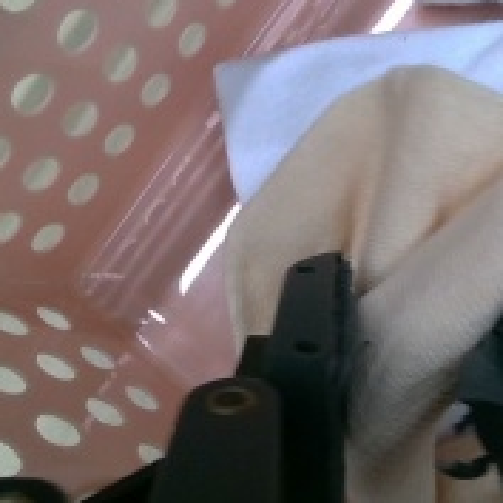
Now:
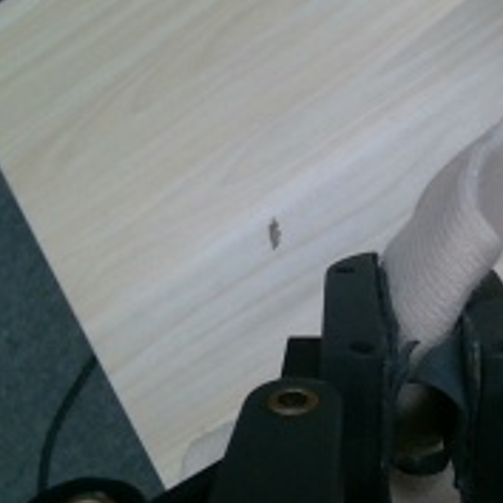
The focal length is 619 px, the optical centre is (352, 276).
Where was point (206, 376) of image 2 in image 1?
out of view
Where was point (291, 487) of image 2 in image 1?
on the gripper
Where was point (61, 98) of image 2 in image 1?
out of view
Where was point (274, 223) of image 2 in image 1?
out of view
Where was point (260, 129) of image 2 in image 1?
out of view
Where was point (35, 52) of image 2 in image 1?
out of view
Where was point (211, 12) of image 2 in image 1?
out of view
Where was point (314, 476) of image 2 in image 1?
on the gripper
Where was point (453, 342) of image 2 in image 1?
on the gripper
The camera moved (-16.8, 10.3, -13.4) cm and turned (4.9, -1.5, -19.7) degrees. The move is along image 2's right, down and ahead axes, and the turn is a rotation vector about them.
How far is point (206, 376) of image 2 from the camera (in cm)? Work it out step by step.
Same point in image 1: out of view, so can't triangulate
Depth by eye: about 30.6 cm
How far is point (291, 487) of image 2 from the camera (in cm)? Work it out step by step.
Same point in image 1: it moves with the camera, so can't triangulate
Depth by eye: about 5.9 cm
